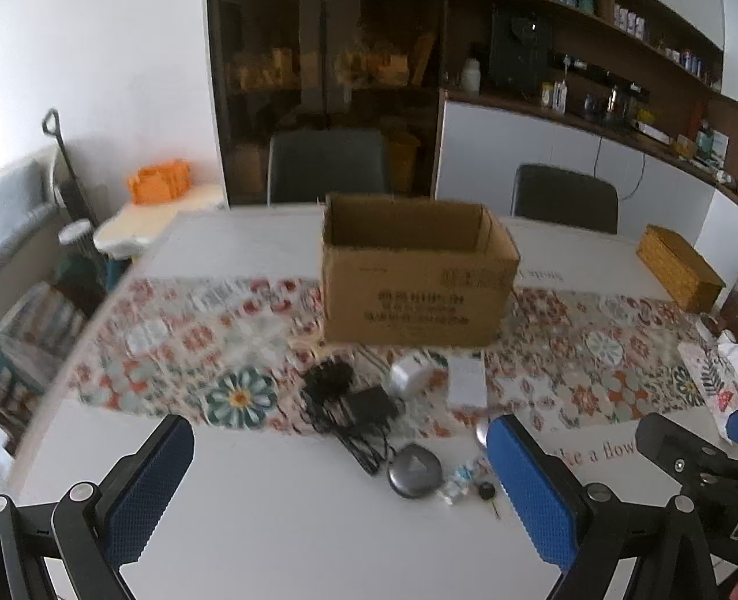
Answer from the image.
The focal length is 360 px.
- Say the depth of the spot at (122, 429).
- 0.340 m
- How far apart, point to point, are the spot at (529, 126) and the spot at (122, 429)?
- 1.406 m
- At what distance from the camera does the spot at (73, 174) appear?
- 1.359 m
- I want the depth gap: how far behind the spot at (276, 154) is the spot at (468, 48)?
- 0.198 m
- From where this photo was taken, how far away is the spot at (370, 259)?
- 0.383 m
- Judging by depth only, is the spot at (529, 126) nearer to the viewer than the spot at (243, 137)? Answer yes or no.
- Yes
- Quick check: how far is the spot at (370, 259) from the spot at (243, 137)?
- 1.204 m
